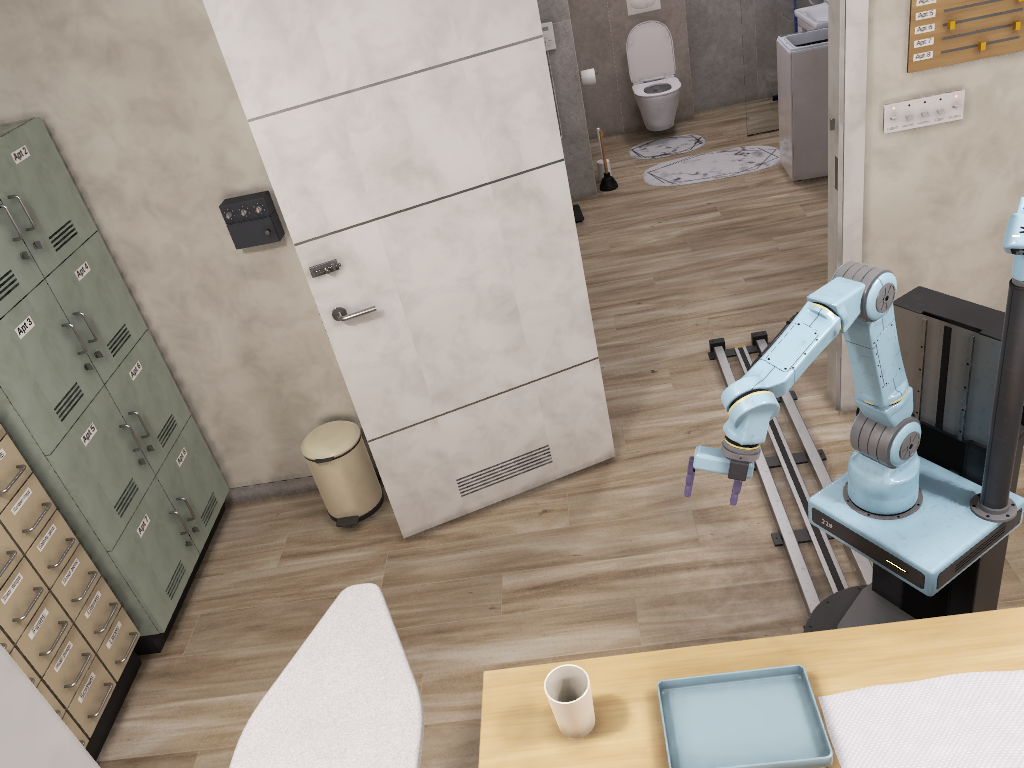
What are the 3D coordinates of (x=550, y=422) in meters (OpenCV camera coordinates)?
(0.153, 0.153, 3.316)

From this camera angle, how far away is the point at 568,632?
2.800 meters

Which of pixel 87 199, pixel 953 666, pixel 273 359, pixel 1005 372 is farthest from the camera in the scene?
pixel 273 359

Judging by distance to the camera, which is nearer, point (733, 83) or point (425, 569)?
point (425, 569)

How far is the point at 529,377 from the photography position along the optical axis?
318.3 centimetres

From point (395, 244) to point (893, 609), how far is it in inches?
73.36

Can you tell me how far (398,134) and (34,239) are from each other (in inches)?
48.39

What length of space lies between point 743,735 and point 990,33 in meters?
2.400

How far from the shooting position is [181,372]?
342.2 cm

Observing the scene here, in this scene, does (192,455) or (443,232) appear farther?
(192,455)

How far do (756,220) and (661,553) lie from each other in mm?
2843

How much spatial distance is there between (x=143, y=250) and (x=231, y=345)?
0.484 metres

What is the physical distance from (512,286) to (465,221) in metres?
0.307

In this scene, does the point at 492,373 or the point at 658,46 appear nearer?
the point at 492,373

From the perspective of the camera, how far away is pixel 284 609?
10.376 feet

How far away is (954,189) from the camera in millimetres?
2947

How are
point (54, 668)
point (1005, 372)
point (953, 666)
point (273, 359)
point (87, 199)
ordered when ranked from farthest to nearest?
point (273, 359) > point (87, 199) > point (54, 668) > point (1005, 372) > point (953, 666)

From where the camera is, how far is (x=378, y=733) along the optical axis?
1.585m

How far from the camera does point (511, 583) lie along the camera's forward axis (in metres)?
3.037

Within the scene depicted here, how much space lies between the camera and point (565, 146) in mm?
5824

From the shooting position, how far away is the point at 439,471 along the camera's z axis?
3252mm

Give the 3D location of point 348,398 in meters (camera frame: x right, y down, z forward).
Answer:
(-0.683, 0.061, 3.480)

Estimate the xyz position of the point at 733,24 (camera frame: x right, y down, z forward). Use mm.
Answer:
(1799, -2920, 6765)
